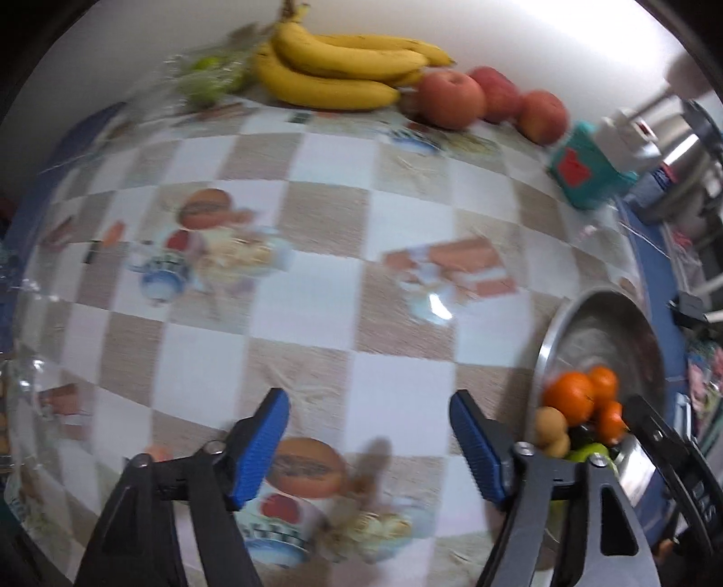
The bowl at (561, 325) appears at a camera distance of 6.0 inches.
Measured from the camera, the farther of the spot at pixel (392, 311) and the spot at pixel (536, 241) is the spot at pixel (536, 241).
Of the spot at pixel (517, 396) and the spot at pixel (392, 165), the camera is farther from the spot at pixel (392, 165).
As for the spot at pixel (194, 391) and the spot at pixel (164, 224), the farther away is the spot at pixel (164, 224).
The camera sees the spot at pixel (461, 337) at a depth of 6.9 inches.
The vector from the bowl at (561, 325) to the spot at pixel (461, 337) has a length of 2.8 inches.
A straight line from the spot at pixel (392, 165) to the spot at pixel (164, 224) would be 7.7 inches long.
